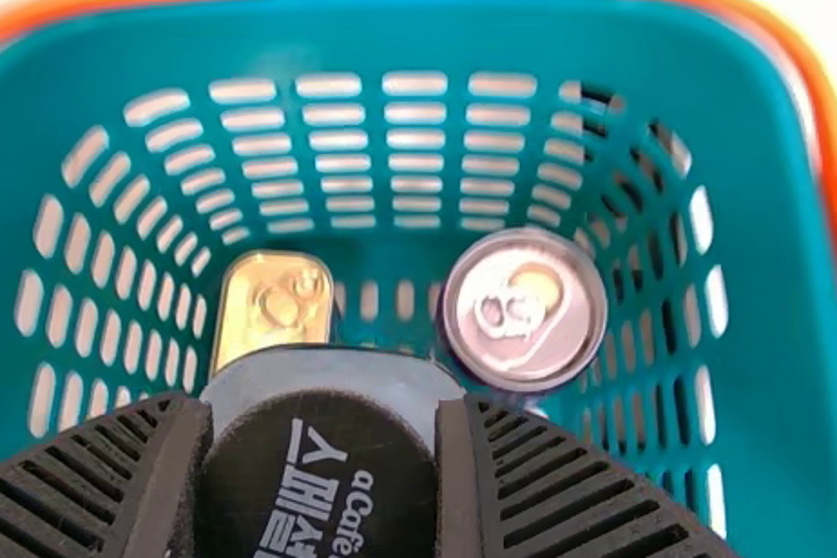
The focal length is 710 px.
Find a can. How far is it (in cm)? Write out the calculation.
Position in the image: (524, 298)
Opposite edges: (446, 282), (600, 339)
Apparent size = √((600 − 446)² + (339 − 282)²) = 164 px
True size ≈ 5.5 cm
Depth = focal length × true size / apparent size = 710 × 5.5 / 164 = 23.8 cm
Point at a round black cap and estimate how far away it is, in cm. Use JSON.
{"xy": [319, 484], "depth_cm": 10.8}
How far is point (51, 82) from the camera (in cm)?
25.0
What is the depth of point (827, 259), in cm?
18.5
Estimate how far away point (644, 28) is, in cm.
23.3
